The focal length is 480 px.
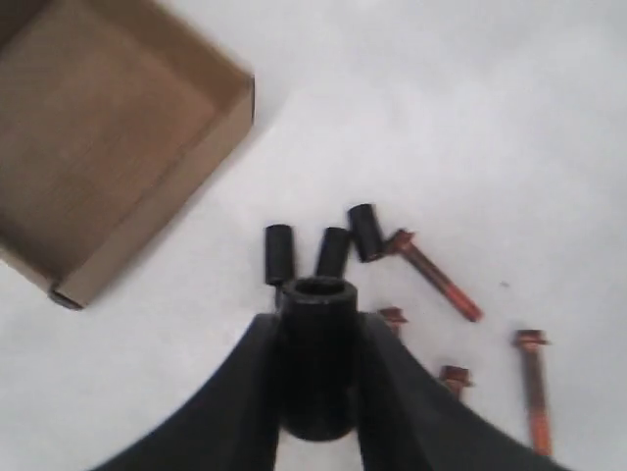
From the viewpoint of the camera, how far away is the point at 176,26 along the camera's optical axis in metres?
0.22

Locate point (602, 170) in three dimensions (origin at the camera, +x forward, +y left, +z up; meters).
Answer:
(0.275, -0.163, 0.025)

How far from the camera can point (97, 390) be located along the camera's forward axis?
0.23 meters

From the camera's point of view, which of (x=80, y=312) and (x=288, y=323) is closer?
(x=288, y=323)

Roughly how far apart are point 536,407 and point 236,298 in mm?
162

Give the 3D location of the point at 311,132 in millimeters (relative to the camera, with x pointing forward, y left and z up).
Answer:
(261, 2, 44)

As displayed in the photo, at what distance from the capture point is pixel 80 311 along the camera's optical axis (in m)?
0.23

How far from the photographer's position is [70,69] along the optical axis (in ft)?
0.82

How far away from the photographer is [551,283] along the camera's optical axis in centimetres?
26.3

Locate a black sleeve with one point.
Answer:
(314, 393)

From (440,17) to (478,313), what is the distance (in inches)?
6.54

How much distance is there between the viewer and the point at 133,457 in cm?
6.3

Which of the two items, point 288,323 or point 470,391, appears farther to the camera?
point 470,391

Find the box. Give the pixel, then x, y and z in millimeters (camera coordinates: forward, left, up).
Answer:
(157,220), at (235, 76, -3)

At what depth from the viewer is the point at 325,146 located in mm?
261

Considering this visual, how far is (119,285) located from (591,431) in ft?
0.82

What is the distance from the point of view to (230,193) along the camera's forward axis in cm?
25.2

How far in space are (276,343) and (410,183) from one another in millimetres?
177

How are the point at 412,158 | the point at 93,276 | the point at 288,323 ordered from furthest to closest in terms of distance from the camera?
1. the point at 412,158
2. the point at 93,276
3. the point at 288,323
